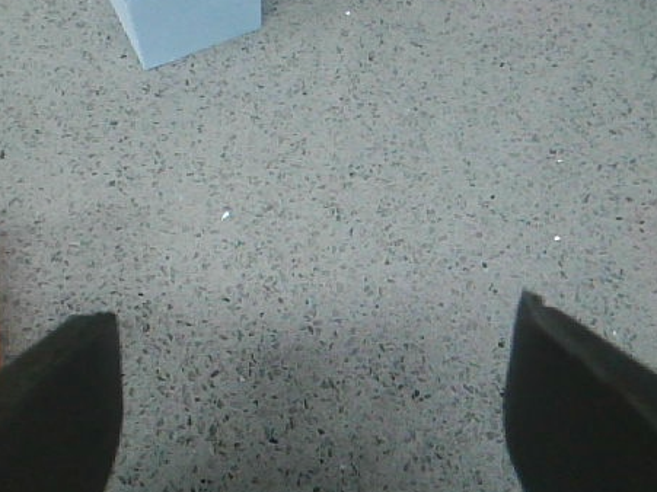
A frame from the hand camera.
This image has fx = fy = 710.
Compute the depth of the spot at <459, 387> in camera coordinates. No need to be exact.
approximately 283mm

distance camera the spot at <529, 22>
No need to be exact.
approximately 351mm

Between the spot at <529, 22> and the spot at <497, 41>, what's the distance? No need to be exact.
approximately 21mm

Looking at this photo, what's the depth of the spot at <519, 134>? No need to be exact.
approximately 327mm

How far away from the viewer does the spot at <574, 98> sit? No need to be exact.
approximately 337mm

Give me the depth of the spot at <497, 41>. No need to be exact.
approximately 345mm

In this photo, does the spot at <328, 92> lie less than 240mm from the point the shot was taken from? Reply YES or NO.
NO

